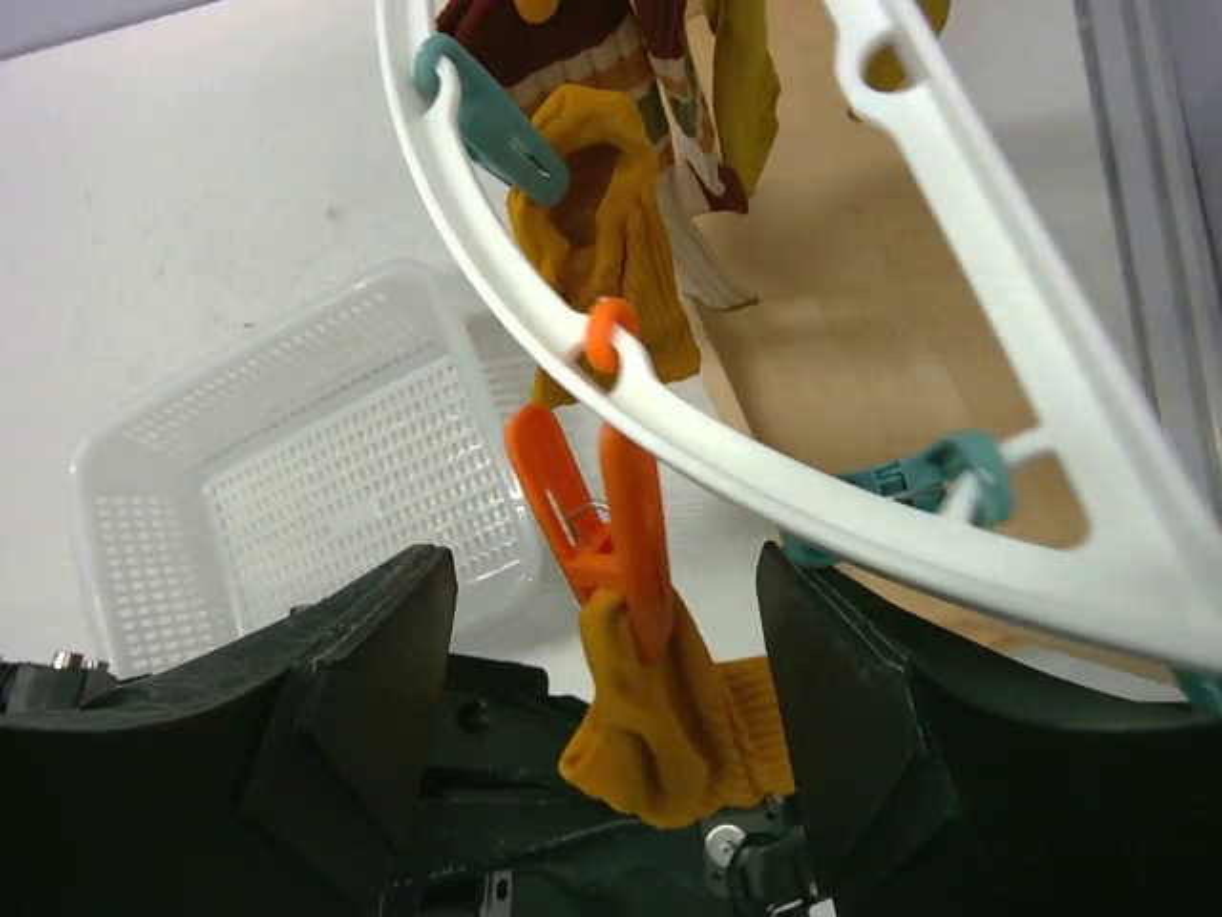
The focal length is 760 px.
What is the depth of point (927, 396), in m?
0.531
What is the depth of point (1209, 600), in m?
0.086
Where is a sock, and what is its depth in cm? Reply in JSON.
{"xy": [600, 243], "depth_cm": 17.3}
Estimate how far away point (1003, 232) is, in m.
0.094
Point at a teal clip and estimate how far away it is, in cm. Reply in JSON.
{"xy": [503, 142], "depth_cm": 15.2}
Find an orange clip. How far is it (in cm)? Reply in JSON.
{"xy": [625, 568], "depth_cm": 13.3}
